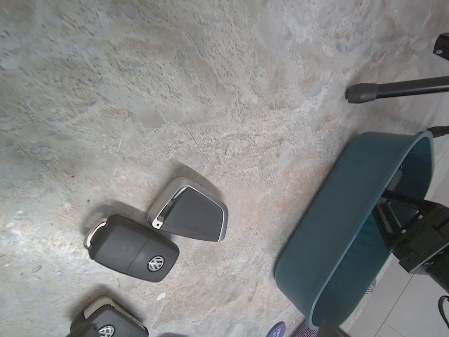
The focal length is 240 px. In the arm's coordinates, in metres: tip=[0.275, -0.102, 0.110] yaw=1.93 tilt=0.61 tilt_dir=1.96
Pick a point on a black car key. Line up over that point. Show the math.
Black car key: pixel (123, 244)
Spot straight below the gripper: (137, 231)
Gap right in the image ≈ -0.010 m
Gap up in the image ≈ -0.006 m
Image right, in the arm's axes = (cos(yaw), sin(yaw)) = (cos(1.93), sin(1.93)) = (-0.352, 0.936)
Image up, in the arm's axes = (-sin(yaw), cos(yaw)) = (-0.936, -0.352)
Move = gap right × image right + gap up × image up = -0.010 × (-0.352, 0.936) + (-0.006) × (-0.936, -0.352) = (0.009, -0.007) m
Target = tip + move = (0.275, -0.102) + (0.009, -0.007) = (0.284, -0.109) m
Length of the move = √(0.009² + (-0.007)²) = 0.011 m
Lined up already (within 0.02 m)? 0.011 < 0.02, so yes
